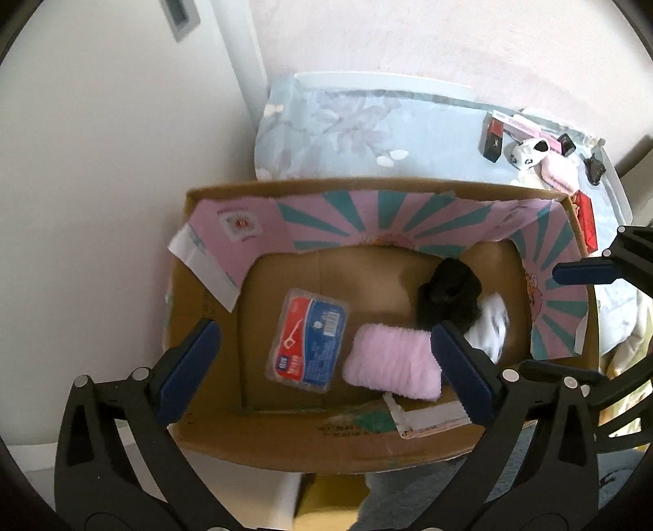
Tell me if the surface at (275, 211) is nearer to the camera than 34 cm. yep
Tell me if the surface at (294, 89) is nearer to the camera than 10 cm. nope
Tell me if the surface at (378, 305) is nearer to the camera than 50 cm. yep
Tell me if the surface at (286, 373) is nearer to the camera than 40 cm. yep
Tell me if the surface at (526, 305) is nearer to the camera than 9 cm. nope
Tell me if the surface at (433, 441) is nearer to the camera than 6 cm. nope
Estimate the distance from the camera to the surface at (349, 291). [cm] 22.6
